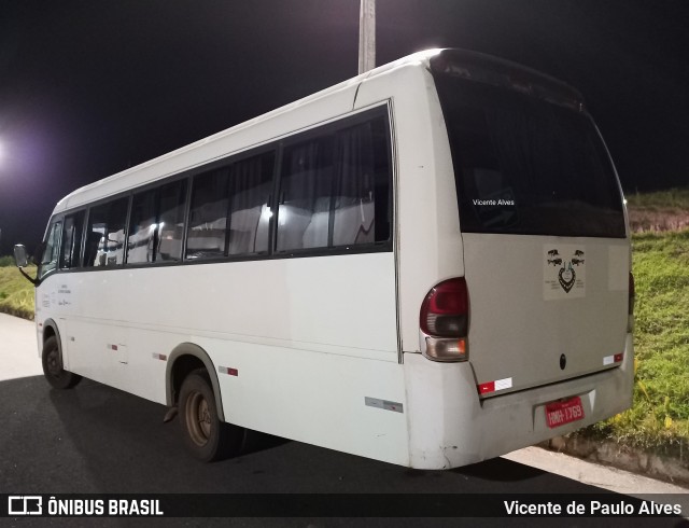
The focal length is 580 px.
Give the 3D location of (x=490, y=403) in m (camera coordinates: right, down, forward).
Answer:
(0.85, 0.81, 3.37)

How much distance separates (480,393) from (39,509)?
3260 mm

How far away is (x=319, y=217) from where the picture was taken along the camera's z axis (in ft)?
13.2

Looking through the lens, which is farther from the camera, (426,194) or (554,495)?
(554,495)

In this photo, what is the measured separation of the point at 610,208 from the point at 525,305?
4.58ft

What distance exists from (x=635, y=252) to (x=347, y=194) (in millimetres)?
6506

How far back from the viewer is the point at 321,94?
4.16 m

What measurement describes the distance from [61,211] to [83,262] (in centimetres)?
150

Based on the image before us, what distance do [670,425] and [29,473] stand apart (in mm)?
5320

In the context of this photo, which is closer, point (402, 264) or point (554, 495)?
point (402, 264)

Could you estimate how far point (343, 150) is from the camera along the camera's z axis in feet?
12.8

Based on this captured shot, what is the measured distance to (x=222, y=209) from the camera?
501 cm

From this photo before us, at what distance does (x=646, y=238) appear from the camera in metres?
8.91

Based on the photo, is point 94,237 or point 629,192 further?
point 629,192

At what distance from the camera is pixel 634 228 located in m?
9.30

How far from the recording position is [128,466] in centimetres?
503

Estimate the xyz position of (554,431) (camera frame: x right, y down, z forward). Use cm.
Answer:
(133, 106, 365)

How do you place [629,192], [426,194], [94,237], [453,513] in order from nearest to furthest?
[426,194], [453,513], [94,237], [629,192]

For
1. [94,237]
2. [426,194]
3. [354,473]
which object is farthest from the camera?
[94,237]

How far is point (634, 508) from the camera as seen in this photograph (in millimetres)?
3926

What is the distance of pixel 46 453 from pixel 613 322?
5.06m

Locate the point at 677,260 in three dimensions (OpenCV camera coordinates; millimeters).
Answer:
(4611, -52, 8008)

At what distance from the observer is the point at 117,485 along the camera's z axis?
4.57 meters
